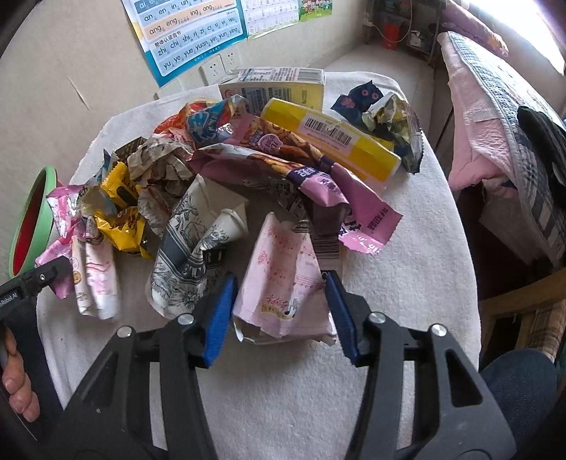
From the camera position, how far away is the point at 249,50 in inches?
24.91

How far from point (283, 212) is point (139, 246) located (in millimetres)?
118

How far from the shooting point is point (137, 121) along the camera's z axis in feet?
0.911

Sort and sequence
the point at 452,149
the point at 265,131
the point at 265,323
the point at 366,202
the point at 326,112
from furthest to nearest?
1. the point at 452,149
2. the point at 326,112
3. the point at 265,131
4. the point at 366,202
5. the point at 265,323

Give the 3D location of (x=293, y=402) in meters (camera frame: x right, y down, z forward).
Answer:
(0.008, 0.122, 0.110)

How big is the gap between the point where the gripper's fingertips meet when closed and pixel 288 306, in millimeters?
21

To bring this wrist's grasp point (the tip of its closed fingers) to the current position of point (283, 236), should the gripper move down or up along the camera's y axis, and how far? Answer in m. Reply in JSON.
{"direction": "up", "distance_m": 0.028}

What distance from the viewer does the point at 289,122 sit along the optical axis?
162mm

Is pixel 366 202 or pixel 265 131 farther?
pixel 265 131

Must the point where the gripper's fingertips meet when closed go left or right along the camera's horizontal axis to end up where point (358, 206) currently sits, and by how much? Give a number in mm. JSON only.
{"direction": "right", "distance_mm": 50}

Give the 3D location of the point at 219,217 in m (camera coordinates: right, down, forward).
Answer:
(-0.037, -0.003, 0.126)

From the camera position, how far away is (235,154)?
0.423ft

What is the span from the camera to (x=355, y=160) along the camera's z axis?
14.9 cm

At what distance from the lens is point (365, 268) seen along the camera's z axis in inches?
5.82

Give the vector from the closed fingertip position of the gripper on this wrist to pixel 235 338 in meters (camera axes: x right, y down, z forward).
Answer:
(-0.033, 0.044, 0.005)

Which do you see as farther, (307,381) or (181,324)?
(307,381)

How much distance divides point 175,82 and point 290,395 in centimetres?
72.3

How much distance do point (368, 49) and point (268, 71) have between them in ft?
6.226

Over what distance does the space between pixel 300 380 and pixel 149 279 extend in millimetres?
122

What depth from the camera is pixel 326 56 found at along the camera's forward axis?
1.079 m

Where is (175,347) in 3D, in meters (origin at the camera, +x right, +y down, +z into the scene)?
(-0.036, 0.043, 0.059)

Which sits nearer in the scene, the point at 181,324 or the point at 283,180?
the point at 181,324

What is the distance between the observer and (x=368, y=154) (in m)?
0.144

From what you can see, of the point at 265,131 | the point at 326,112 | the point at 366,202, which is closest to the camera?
the point at 366,202

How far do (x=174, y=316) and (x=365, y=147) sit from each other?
0.175 meters

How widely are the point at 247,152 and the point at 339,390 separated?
16.8cm

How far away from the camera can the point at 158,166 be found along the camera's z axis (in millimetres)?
149
